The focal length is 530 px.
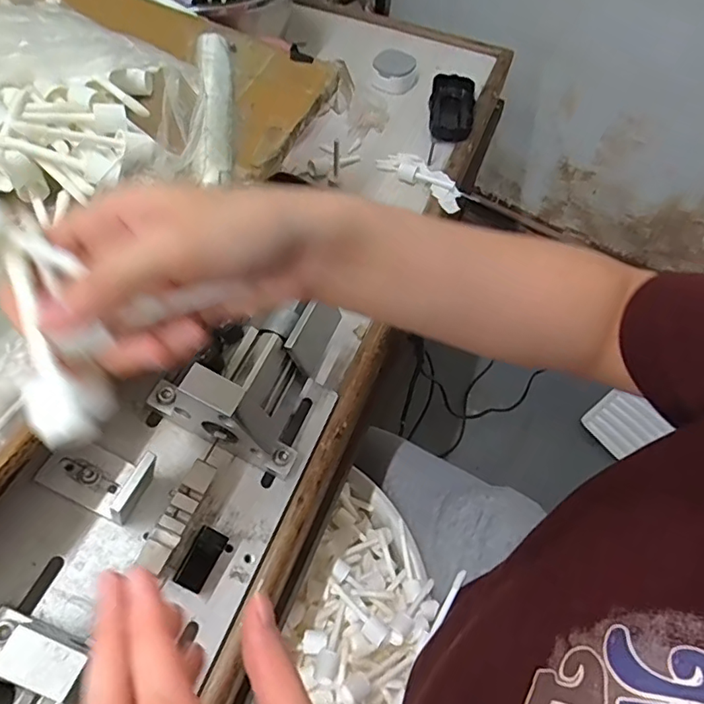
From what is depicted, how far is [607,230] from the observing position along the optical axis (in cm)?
142.4

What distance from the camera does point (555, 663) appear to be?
0.230 metres

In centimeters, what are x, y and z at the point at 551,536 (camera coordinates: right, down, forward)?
(11.3, 10.5, 30.2)

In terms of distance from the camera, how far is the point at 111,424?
14.05 inches

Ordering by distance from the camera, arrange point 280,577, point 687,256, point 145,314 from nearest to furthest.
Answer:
point 145,314, point 280,577, point 687,256

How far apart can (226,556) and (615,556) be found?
9.29 inches

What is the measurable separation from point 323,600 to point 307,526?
5.58 inches

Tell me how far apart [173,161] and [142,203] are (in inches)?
5.81

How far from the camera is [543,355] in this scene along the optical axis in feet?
1.057

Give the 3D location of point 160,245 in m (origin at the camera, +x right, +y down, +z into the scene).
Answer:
(-0.069, -0.039, 0.192)

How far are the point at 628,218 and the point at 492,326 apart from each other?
127.5 cm

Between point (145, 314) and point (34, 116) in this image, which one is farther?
point (34, 116)

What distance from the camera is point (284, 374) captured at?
14.53 inches

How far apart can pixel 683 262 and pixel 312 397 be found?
1299mm

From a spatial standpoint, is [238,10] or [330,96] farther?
[238,10]

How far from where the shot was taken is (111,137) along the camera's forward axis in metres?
0.363

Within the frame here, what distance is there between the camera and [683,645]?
0.609ft

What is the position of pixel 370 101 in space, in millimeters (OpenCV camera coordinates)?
(23, -315, 667)

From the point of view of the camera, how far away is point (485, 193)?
5.523ft

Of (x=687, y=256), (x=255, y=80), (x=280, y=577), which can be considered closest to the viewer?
(x=280, y=577)

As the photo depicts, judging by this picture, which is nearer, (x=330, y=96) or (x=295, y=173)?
(x=330, y=96)

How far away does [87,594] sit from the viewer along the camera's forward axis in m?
0.317

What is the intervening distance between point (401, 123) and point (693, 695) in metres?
0.628
